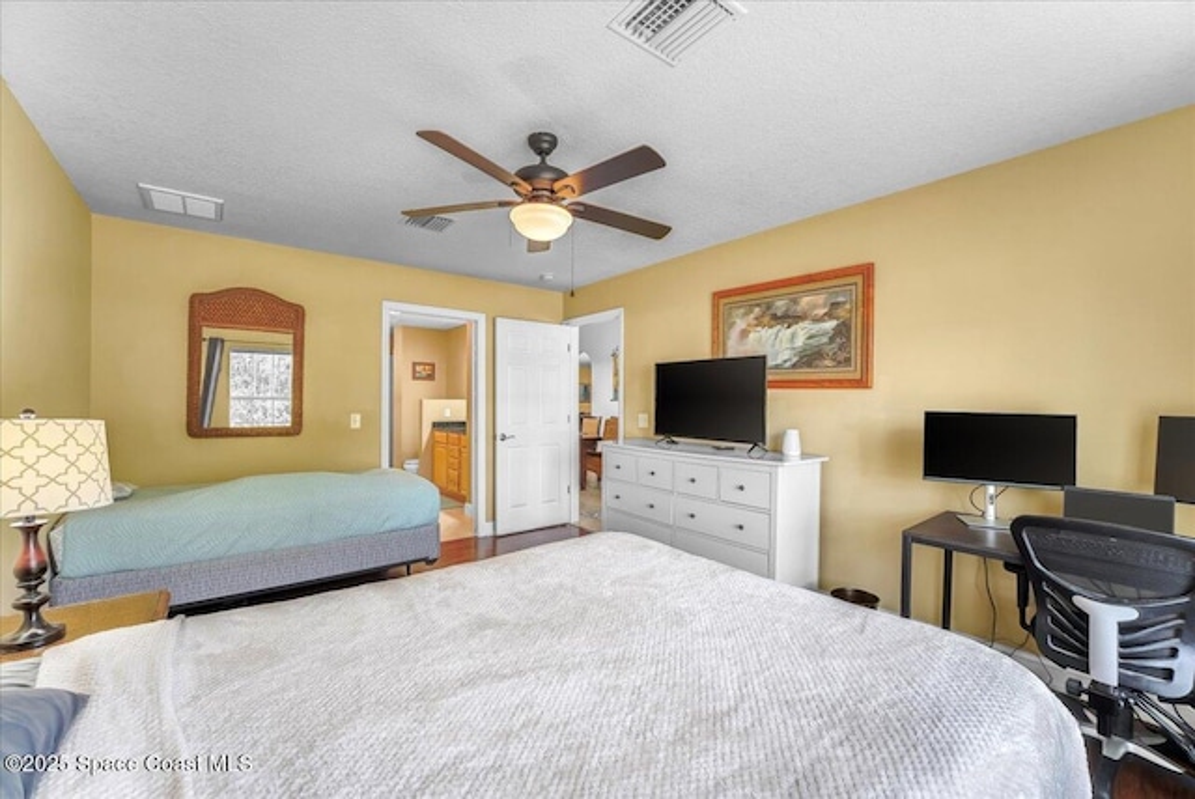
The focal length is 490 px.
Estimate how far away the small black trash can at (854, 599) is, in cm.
277.3
